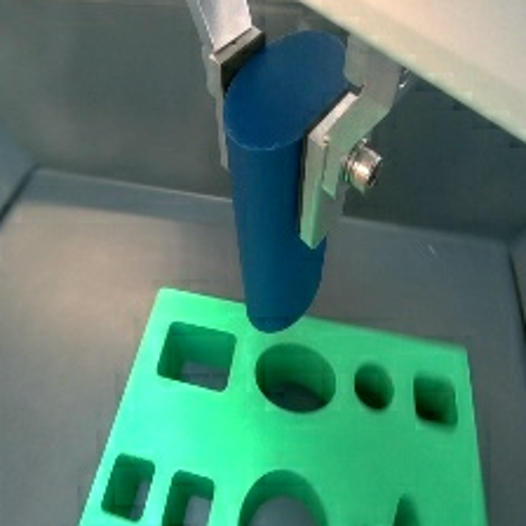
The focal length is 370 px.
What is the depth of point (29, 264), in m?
0.371
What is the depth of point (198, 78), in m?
0.339
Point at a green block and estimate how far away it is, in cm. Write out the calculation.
Pixel: (381, 440)
Edge pixels: (113, 426), (473, 426)
Size in pixels = 473 - 113 = 360 px
Real size: about 23.0 cm
Depth = focal length * real size / size in pixels = 370 * 23.0 / 360 = 23.6 cm
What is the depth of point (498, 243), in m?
0.357
